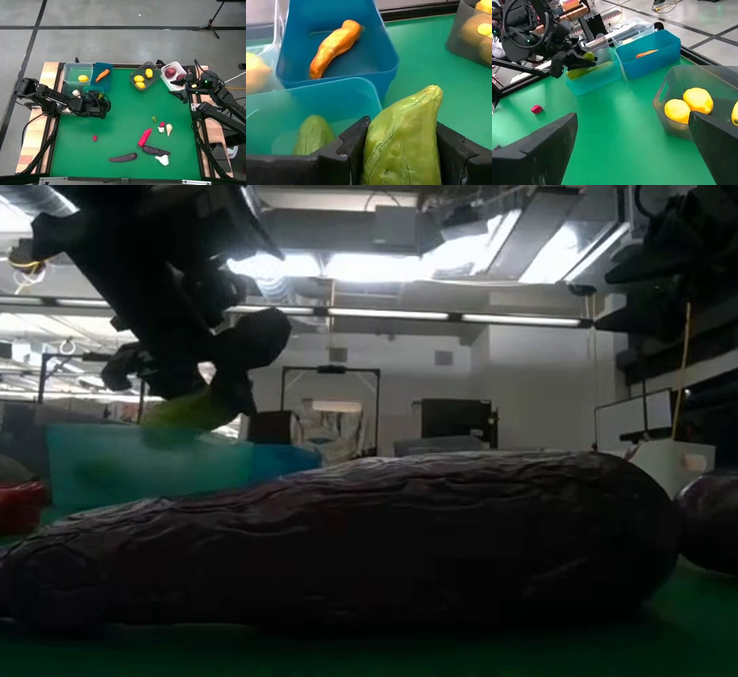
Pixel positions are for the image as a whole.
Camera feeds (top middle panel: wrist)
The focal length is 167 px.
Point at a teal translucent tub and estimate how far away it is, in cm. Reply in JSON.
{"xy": [286, 111], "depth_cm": 17.8}
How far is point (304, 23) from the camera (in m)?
0.297
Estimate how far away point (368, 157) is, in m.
0.073
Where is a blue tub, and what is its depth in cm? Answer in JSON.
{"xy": [378, 56], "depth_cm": 27.0}
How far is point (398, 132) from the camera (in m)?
0.071
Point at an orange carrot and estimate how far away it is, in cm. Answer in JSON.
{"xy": [333, 46], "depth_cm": 25.9}
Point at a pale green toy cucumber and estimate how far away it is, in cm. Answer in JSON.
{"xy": [407, 139], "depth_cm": 7.1}
